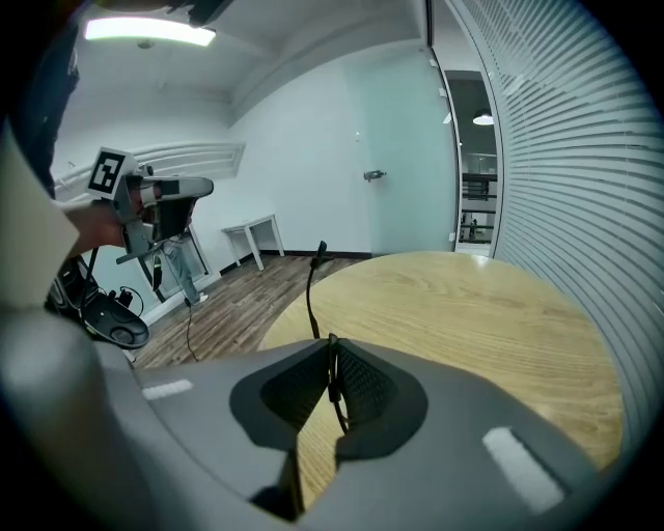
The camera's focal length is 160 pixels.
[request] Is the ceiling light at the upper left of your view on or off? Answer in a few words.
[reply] It is on.
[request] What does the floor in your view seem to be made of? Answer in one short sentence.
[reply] The floor seems to be made of wood or wood-look planks.
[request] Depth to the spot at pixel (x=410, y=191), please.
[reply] about 1.34 meters
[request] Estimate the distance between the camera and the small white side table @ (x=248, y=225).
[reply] about 1.99 meters
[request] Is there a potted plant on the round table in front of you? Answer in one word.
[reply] No
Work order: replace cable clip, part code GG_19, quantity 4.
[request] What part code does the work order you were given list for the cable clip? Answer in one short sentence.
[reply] The part code for the cable clip is GG_19.
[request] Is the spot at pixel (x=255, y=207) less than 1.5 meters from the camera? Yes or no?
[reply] no
